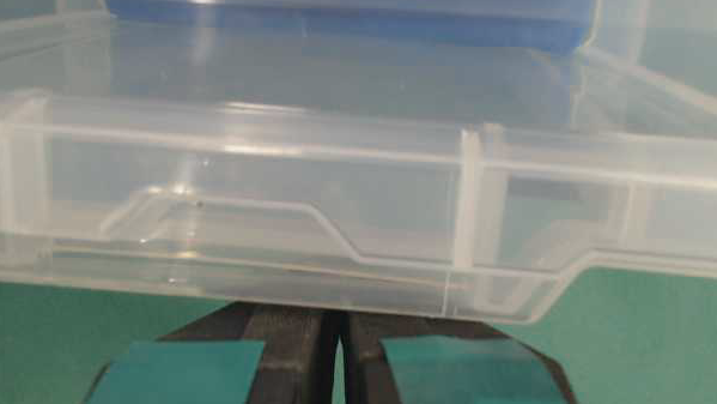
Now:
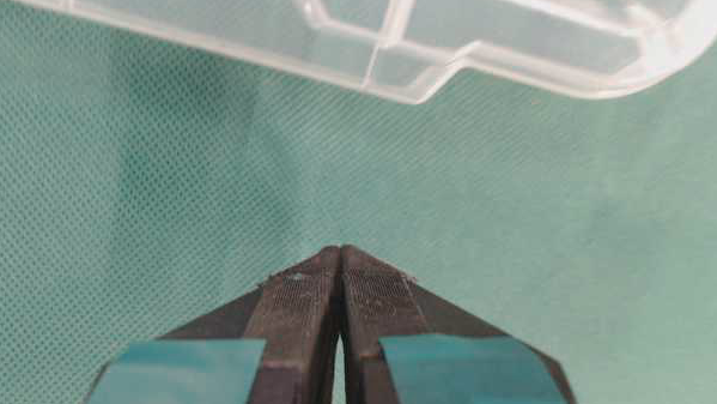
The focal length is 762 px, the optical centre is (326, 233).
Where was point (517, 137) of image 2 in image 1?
out of view
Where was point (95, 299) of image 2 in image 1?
out of view
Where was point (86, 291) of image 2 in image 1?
out of view
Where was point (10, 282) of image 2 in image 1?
out of view
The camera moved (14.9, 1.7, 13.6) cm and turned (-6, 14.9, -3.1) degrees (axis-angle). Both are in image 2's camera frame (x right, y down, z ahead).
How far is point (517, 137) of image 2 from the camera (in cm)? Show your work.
Same point in image 1: out of view, so can't triangulate
Depth: about 18.6 cm
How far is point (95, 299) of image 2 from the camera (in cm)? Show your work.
Same point in image 1: out of view, so can't triangulate
Depth: about 18.6 cm
